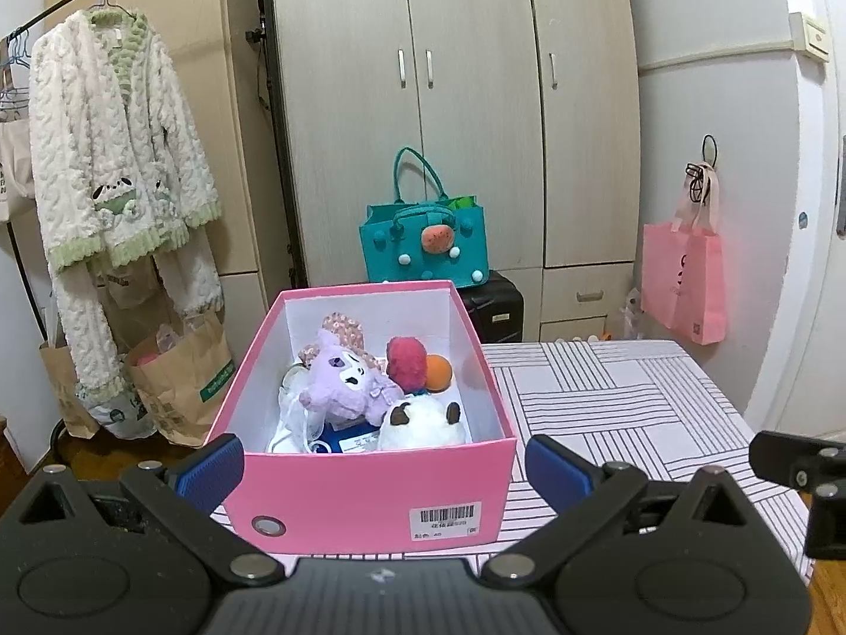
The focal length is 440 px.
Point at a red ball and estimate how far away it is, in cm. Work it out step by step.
Position in the image: (405, 352)
Opposite edges: (387, 365), (426, 365)
Span in the image = 426 - 387 = 39 px
Real span: about 3.9 cm
Distance from the camera = focal length * real span / span in the image = 440 * 3.9 / 39 = 44.0 cm
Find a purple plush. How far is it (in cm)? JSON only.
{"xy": [346, 387], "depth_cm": 36.7}
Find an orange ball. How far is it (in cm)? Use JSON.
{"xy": [438, 366], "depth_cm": 47.5}
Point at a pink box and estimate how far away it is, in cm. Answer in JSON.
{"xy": [340, 502], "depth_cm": 26.9}
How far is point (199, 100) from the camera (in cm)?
106.0
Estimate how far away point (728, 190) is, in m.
0.730
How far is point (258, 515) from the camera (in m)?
0.280
